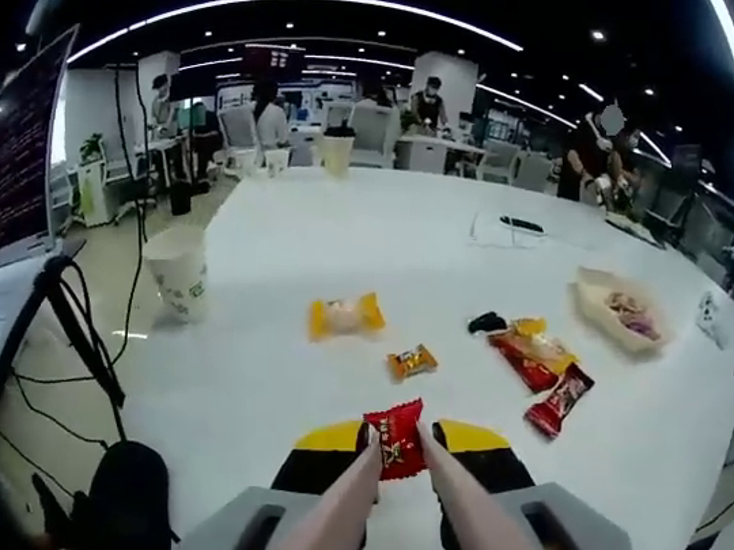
| range to the big white table located at [362, 246] | 440 mm |
| the spot at [383, 196] → the big white table located at [362, 246] length | 293 mm |
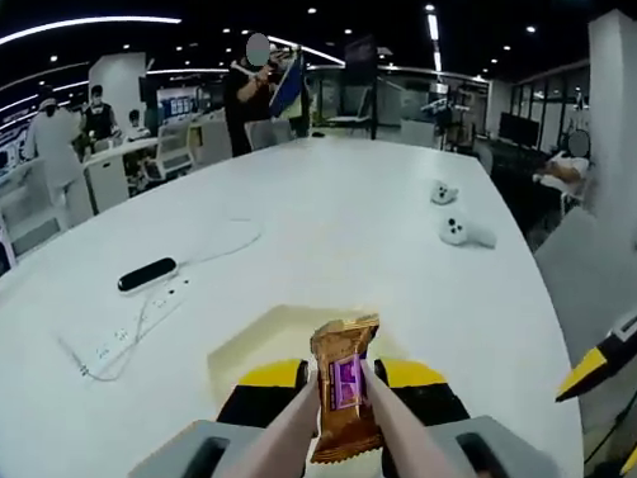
| range to the orange-and-purple snack packet located at [344, 389] | 91 mm |
| the pale hexagonal container located at [258, 341] → the orange-and-purple snack packet located at [344, 389] length | 222 mm |
